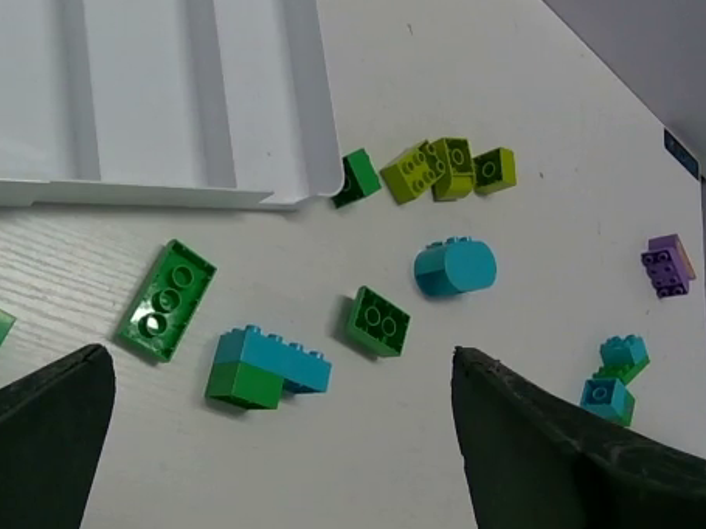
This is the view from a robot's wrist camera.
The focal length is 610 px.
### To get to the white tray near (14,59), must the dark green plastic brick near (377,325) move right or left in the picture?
left

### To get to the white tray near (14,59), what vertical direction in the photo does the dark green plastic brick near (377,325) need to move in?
up

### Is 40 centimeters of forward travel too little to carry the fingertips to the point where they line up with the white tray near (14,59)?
no

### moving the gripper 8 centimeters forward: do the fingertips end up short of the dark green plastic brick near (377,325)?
yes

